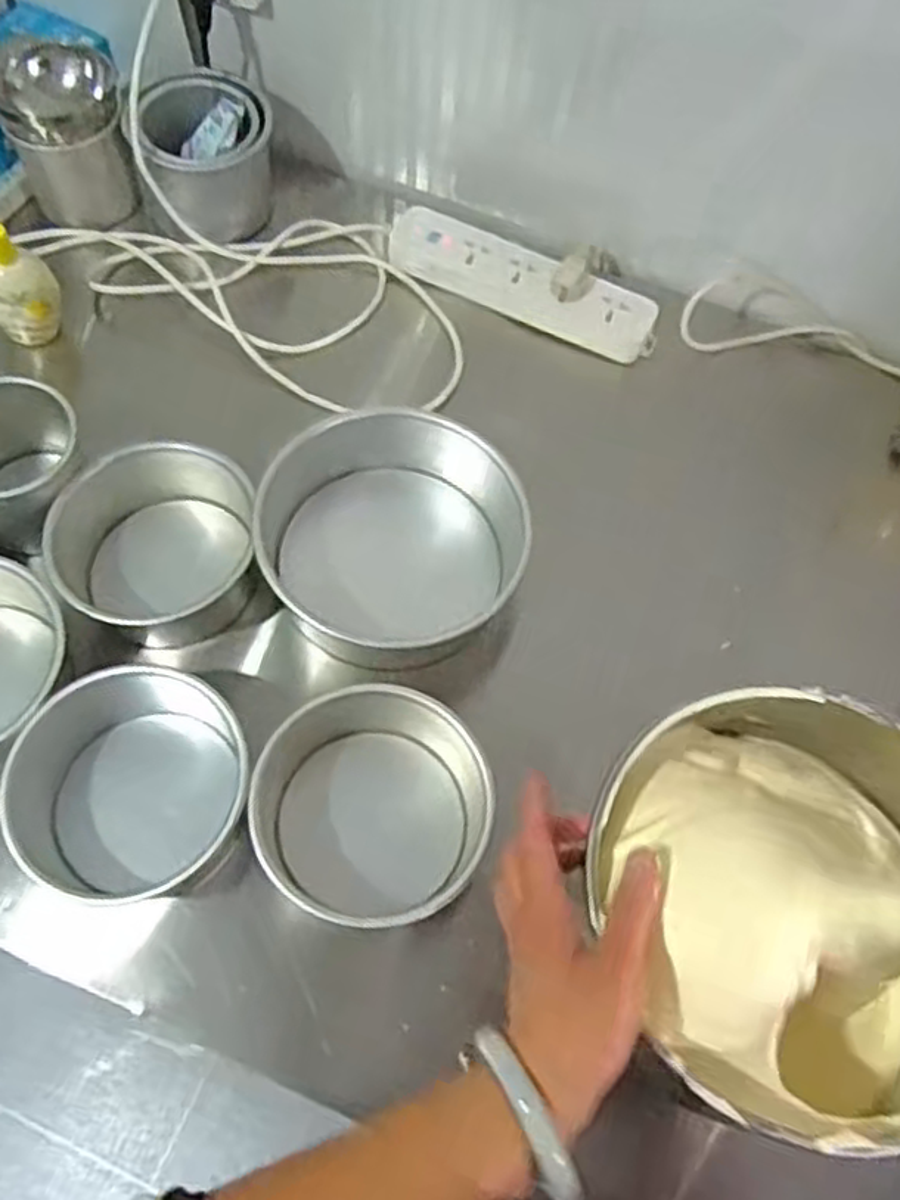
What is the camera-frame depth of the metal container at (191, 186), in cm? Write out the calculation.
Opposite edges: (209, 69), (209, 240)
True size parallel to the image plane ≈ 16.5 cm
Size in the image = 240 − 69 = 171 px
Focal length ≈ 930 px
Distance from the camera = focal length × true size ÷ size in the image = 930 × 16.5 ÷ 171 = 89.7 cm
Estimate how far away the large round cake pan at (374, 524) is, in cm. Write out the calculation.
Opposite edges: (252, 540), (531, 540)
True size parallel to the image plane ≈ 22.2 cm
Size in the image = 531 − 252 = 279 px
Distance from the camera = focal length × true size ÷ size in the image = 930 × 22.2 ÷ 279 = 74.0 cm
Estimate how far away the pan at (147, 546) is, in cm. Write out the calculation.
Opposite edges: (41, 546), (252, 546)
True size parallel to the image plane ≈ 16.7 cm
Size in the image = 252 − 41 = 211 px
Distance from the camera = focal length × true size ÷ size in the image = 930 × 16.7 ÷ 211 = 73.6 cm
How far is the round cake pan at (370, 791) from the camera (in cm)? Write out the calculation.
Opposite edges: (247, 807), (494, 807)
True size parallel to the image plane ≈ 17.5 cm
Size in the image = 494 − 247 = 247 px
Distance from the camera = focal length × true size ÷ size in the image = 930 × 17.5 ÷ 247 = 65.9 cm
